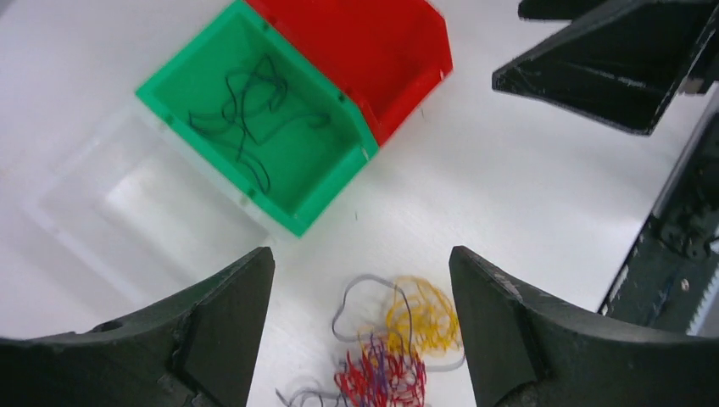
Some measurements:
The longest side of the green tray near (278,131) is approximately 178 mm.
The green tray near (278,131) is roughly 119 mm across.
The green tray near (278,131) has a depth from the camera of 382 mm.
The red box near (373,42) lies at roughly 404 mm from the camera.
